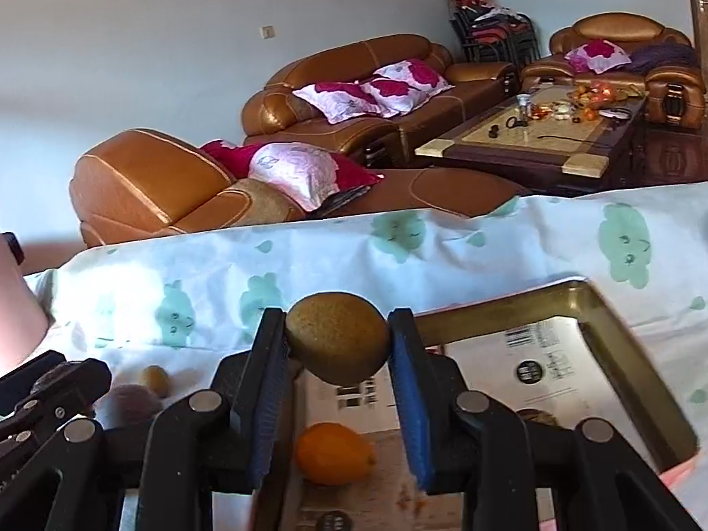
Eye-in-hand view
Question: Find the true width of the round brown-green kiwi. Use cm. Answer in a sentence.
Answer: A gripper closing on the round brown-green kiwi needs an opening of about 2.8 centimeters.

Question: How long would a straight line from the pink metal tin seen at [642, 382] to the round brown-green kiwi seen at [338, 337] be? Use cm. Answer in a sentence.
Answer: A straight line from the pink metal tin to the round brown-green kiwi would be 18.5 centimeters long.

